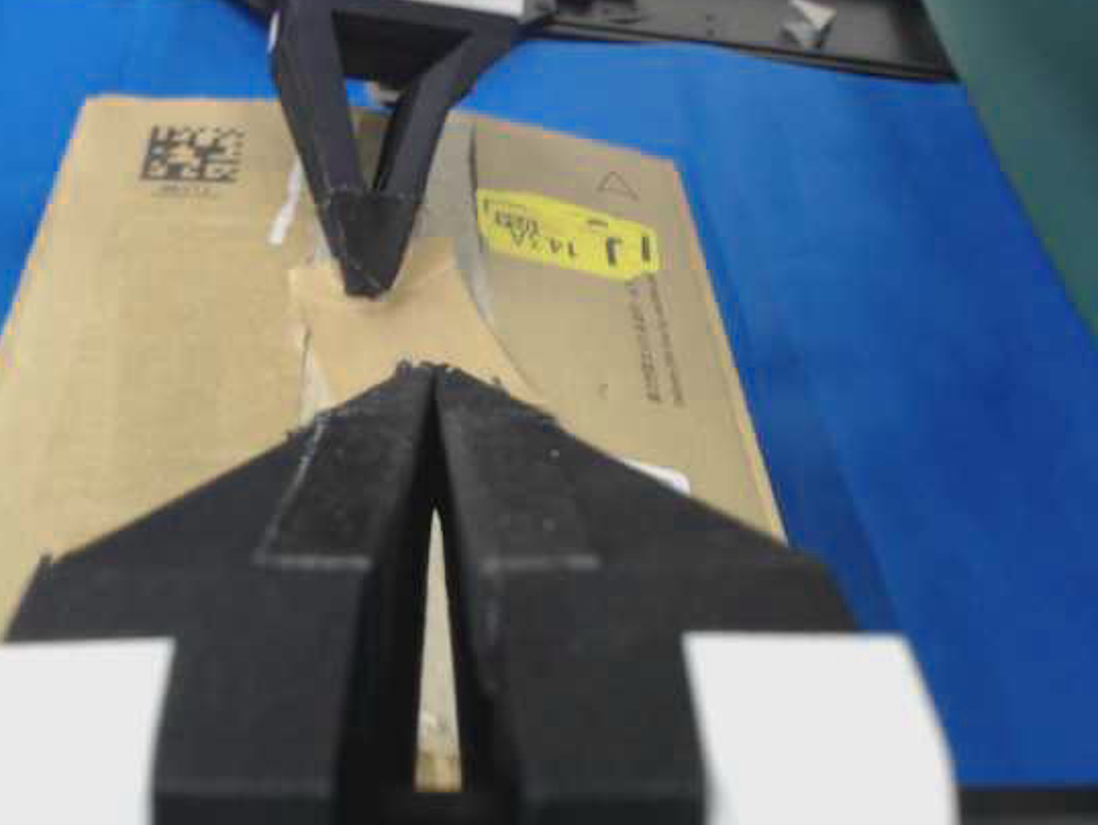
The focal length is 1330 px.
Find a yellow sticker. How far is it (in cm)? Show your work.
Location: (523, 223)
Endpoints: (479, 213), (659, 258)
Apparent size = sqrt((659 - 479)^2 + (258 - 213)^2) = 186 px
Actual size: about 6.2 cm
Depth = focal length * actual size / apparent size = 1330 * 6.2 / 186 = 44.3 cm
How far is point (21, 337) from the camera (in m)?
0.348
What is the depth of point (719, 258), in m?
0.621
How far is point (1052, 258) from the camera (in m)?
0.666
